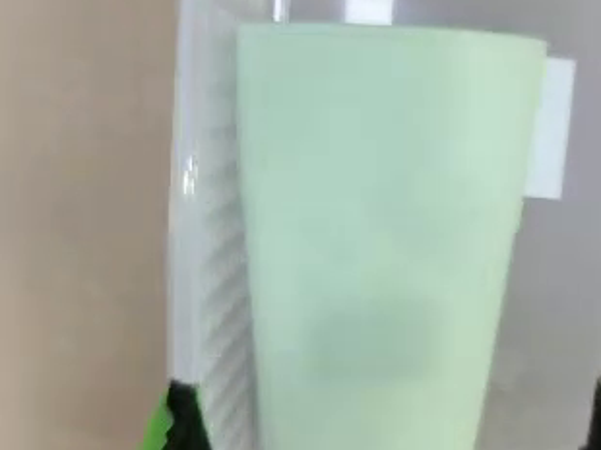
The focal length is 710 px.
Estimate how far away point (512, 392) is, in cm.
26.4
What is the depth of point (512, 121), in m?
0.163
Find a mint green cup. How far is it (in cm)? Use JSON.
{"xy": [382, 309], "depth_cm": 16.9}
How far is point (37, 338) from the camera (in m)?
0.259
